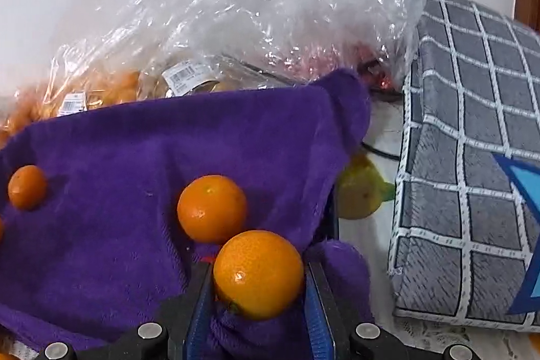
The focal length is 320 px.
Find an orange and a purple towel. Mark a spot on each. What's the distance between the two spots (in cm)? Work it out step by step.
Orange: at (256, 271), depth ≈ 10.5 cm
Purple towel: at (80, 268), depth ≈ 17.9 cm
Gap in the image plane ≈ 11.8 cm
Depth gap = 17.9 − 10.5 = 7.4 cm
Distance = √(gap in the image plane² + depth gap²) = √(11.8² + 7.4²) = 13.9 cm
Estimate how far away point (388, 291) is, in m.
0.147
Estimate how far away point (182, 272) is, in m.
0.156
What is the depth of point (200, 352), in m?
0.080
